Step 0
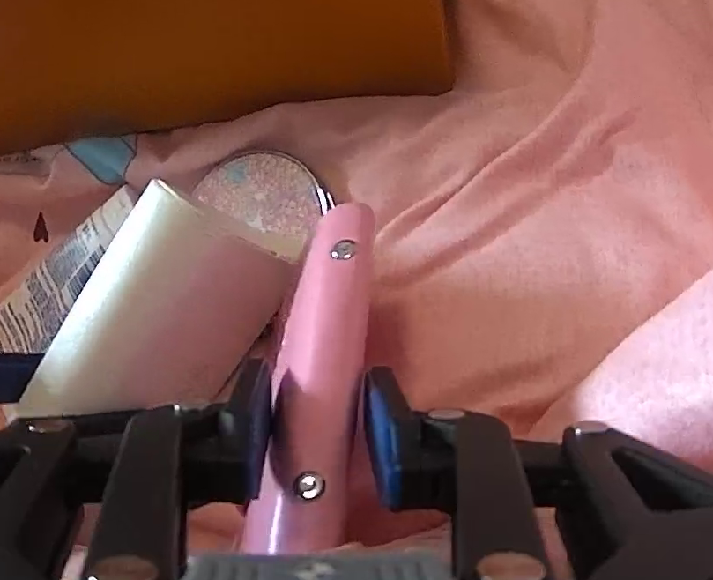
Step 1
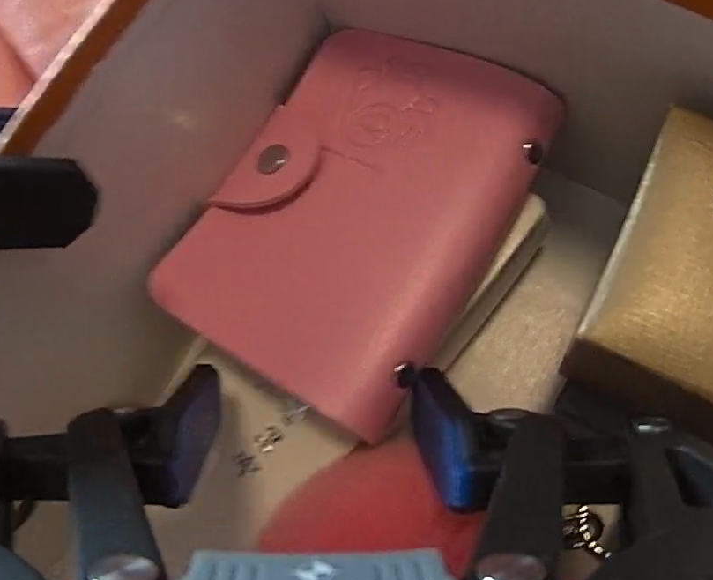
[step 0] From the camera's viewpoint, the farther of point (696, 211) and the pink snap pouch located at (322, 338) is point (696, 211).
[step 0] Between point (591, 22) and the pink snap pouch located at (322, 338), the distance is 168mm.
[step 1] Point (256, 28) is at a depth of 165mm.
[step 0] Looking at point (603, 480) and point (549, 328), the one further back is point (549, 328).
